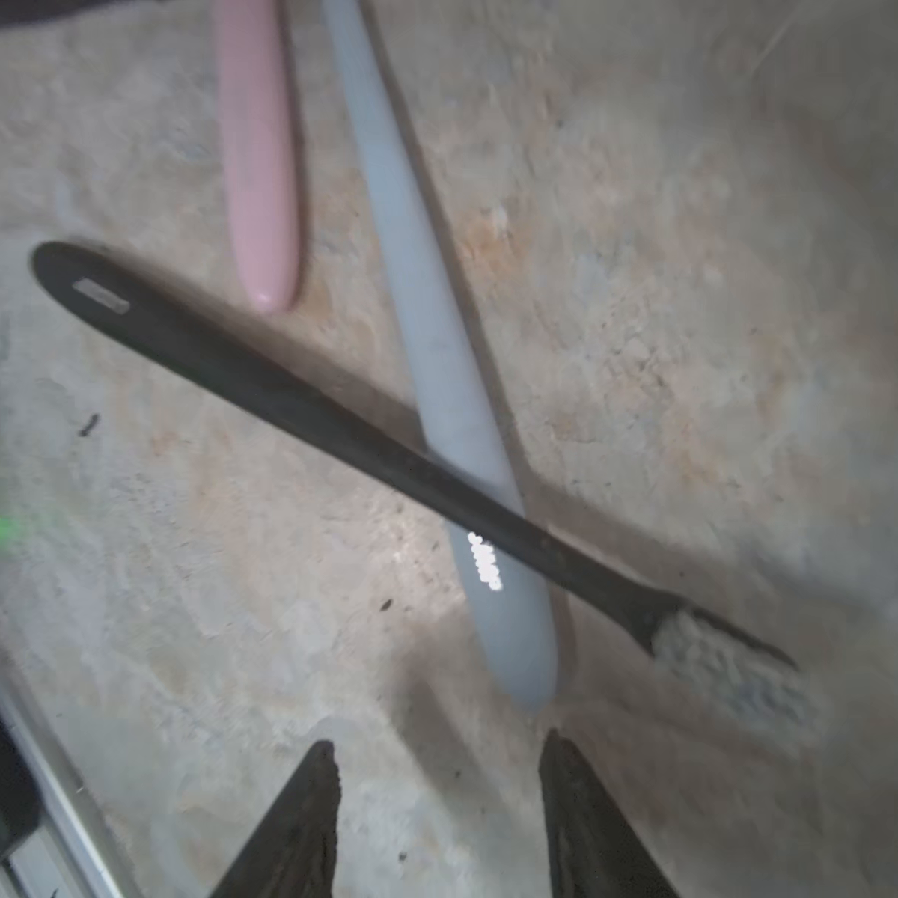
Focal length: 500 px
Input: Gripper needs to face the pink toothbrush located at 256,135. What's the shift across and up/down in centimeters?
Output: 4.0 centimetres to the left, 10.0 centimetres up.
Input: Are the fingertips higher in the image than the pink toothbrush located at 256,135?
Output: No.
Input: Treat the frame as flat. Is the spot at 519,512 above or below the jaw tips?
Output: Above.
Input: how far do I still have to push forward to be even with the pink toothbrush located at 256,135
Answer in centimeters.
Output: 6.3 centimetres.
